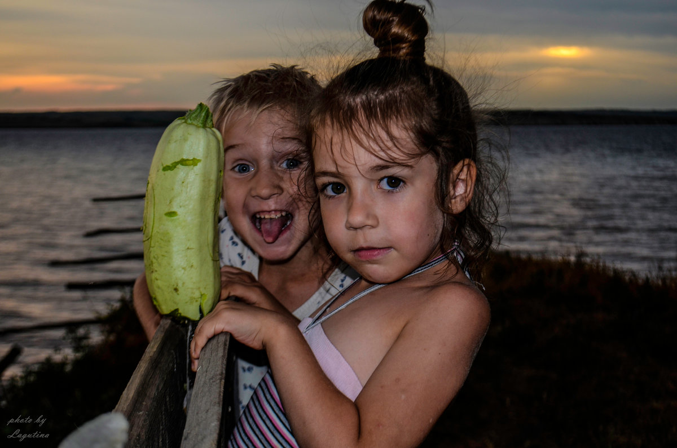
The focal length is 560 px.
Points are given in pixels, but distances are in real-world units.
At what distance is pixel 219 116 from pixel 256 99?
292 millimetres

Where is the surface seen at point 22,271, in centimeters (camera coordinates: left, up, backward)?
(861, -129, -1512)

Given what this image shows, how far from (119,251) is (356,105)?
1797 centimetres

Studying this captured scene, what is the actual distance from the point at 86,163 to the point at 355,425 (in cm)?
7289

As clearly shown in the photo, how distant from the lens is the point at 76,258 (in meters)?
17.1

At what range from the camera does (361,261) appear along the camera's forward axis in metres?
2.01

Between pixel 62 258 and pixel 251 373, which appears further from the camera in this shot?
pixel 62 258

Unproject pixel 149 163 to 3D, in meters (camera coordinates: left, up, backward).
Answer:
(23.56, 7.58, -69.12)

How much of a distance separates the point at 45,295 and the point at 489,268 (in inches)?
399

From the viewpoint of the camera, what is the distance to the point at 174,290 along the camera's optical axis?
1.88m

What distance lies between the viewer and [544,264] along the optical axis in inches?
422

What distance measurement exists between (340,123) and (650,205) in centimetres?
3320

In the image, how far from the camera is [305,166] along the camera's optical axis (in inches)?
111

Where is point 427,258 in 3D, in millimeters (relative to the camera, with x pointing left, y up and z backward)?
(-345, -133, -2143)

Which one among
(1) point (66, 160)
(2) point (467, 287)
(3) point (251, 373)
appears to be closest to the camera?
(2) point (467, 287)

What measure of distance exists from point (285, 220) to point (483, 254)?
1044mm

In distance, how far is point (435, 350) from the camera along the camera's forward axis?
69.1 inches

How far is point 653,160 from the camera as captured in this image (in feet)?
218

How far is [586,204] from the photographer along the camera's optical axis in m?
31.1

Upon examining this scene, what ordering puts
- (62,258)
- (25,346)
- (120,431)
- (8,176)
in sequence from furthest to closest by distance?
1. (8,176)
2. (62,258)
3. (25,346)
4. (120,431)

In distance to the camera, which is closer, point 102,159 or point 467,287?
point 467,287

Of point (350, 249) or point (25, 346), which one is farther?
point (25, 346)

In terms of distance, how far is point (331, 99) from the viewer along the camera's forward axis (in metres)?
2.18
